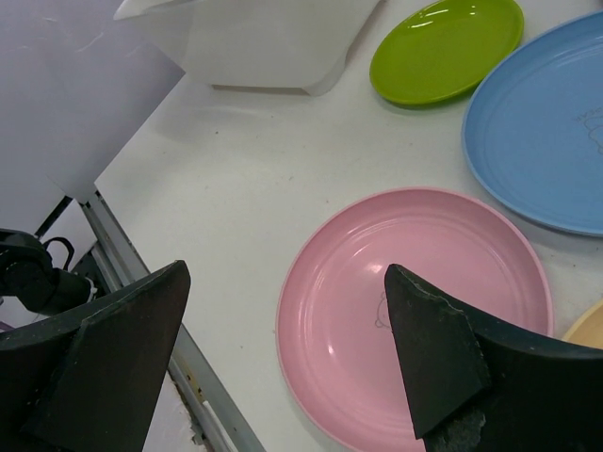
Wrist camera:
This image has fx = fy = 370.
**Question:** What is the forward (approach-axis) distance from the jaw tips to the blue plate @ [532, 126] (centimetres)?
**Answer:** 17.3 centimetres.

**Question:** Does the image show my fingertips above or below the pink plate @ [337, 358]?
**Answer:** Above.

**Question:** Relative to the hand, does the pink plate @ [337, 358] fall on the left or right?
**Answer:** Right.

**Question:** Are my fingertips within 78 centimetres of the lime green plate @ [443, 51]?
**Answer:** Yep.

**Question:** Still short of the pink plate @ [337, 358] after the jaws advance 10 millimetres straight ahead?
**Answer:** Yep.

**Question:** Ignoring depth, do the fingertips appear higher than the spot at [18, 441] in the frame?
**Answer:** Yep.

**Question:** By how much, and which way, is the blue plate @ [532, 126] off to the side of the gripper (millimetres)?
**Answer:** 192 millimetres right.

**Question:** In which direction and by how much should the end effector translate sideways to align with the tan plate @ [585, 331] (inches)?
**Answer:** 6.5 inches right.

